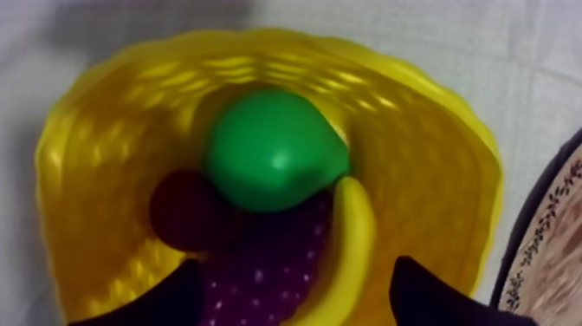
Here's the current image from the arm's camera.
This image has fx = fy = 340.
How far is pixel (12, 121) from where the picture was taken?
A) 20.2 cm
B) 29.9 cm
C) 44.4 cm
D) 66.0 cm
A)
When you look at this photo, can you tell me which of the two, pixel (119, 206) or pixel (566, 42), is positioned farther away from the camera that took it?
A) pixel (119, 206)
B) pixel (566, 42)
B)
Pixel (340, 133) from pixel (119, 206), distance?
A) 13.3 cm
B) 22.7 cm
A)
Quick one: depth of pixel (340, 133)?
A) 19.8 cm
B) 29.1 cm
A)
